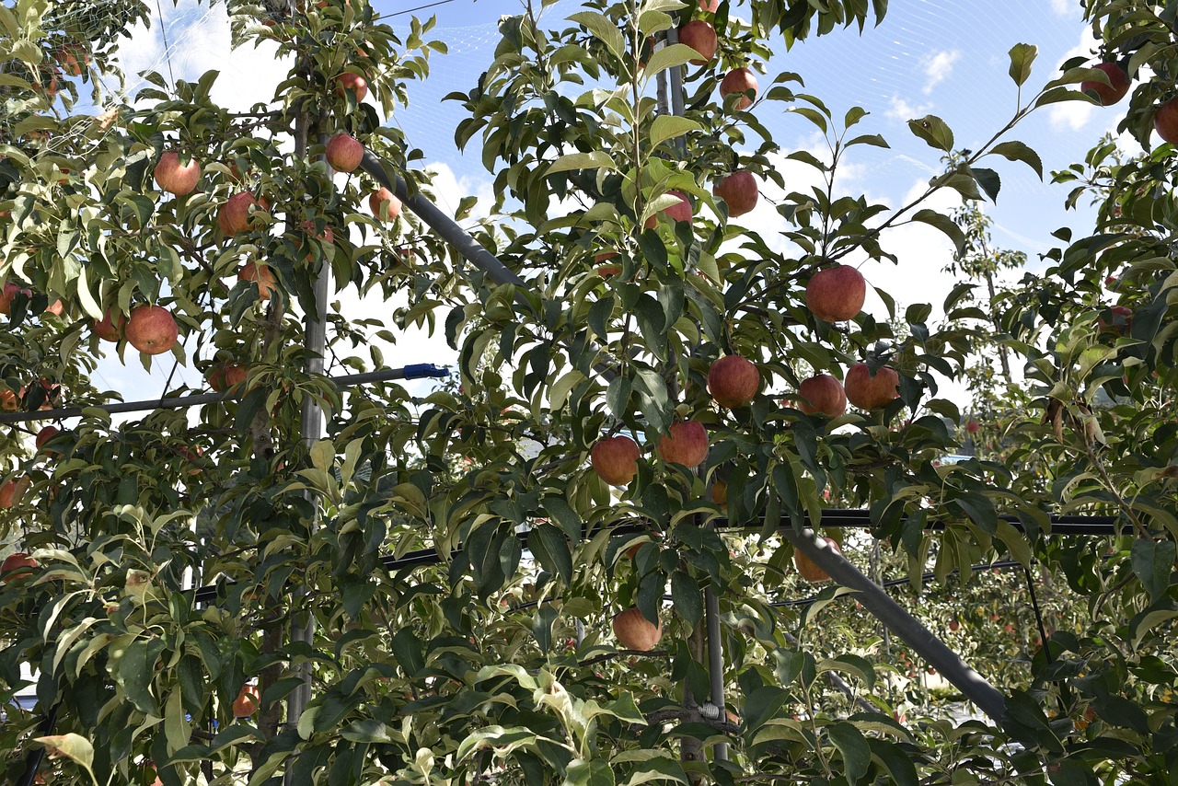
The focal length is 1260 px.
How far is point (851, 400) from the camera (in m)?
2.081
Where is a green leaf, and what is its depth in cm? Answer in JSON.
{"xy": [582, 162], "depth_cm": 171.9}
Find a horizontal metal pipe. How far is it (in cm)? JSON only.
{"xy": [901, 621], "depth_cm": 195.7}
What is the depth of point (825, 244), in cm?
200.5
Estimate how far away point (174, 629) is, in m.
1.938
